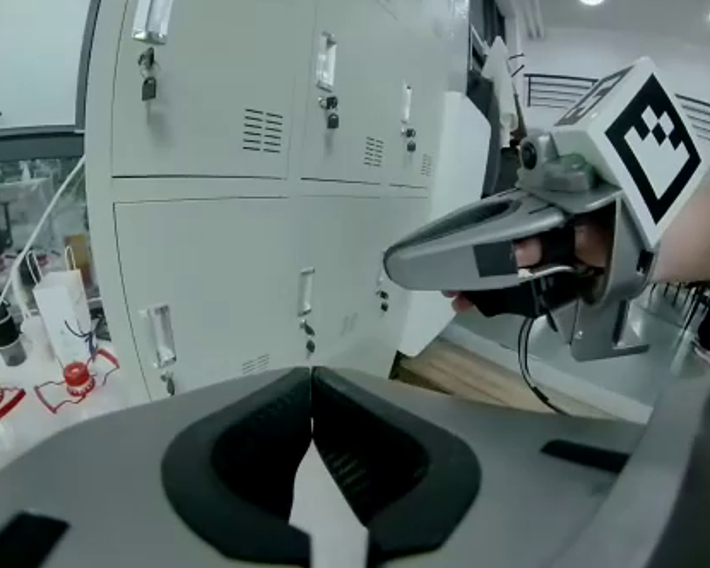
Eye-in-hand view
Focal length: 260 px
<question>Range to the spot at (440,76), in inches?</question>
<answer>27.2 inches</answer>
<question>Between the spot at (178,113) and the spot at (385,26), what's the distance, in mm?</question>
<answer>534 millimeters</answer>
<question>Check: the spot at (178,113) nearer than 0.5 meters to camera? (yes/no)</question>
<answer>yes</answer>
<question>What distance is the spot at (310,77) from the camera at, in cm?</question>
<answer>35.7 centimeters</answer>
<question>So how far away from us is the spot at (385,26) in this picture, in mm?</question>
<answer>435 millimeters</answer>
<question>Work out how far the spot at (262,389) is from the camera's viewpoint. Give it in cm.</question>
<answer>9.0 centimeters</answer>
